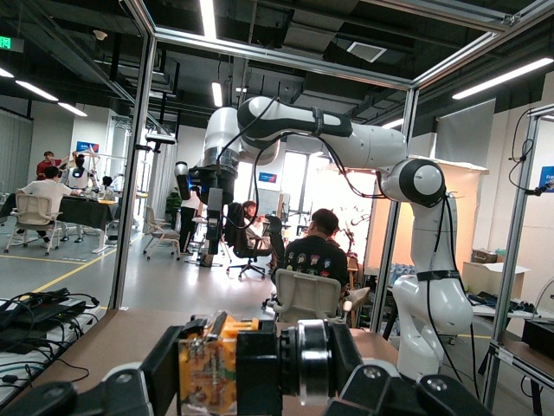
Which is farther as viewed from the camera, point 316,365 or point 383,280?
point 383,280

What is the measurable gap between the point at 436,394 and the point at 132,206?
144.8cm

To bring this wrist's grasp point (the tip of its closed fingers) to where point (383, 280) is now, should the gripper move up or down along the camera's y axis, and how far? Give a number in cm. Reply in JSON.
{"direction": "down", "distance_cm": 24.9}

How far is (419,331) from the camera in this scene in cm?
86.5

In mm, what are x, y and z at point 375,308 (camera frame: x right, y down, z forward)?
(439, 447, 1538)

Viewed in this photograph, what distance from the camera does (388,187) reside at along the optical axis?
824mm

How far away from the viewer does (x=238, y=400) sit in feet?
0.427

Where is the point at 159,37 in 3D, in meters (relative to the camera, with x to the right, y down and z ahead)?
(-0.497, -0.720, 1.377)

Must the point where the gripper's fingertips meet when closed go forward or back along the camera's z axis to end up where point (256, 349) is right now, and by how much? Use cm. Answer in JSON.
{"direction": "back", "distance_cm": 3.0}

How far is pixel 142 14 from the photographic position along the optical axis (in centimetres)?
118.0

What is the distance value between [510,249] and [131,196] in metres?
1.737

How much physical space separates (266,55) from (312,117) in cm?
103.4

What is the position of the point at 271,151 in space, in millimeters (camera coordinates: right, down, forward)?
(-19, -135, 752)

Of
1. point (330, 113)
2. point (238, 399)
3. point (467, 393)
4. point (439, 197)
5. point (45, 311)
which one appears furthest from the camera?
point (45, 311)

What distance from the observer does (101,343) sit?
1098mm

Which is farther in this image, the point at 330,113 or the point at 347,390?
the point at 330,113

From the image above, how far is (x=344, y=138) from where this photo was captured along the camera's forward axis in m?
0.738

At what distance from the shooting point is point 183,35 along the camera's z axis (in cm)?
141.6

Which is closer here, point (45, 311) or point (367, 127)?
point (367, 127)

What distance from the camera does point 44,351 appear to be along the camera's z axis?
0.987 meters

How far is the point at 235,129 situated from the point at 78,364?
2.687 feet

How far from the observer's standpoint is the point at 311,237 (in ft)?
7.953

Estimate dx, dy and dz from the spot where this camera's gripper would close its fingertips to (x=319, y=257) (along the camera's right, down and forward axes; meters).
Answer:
(0.281, 0.250, 2.111)

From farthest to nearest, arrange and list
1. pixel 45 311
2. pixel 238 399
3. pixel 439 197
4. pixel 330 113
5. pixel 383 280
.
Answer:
1. pixel 383 280
2. pixel 45 311
3. pixel 439 197
4. pixel 330 113
5. pixel 238 399

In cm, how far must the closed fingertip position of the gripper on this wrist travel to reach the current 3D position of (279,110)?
56.9

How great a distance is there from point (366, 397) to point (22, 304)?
135.5 centimetres

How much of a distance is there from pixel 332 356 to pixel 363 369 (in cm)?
2.9
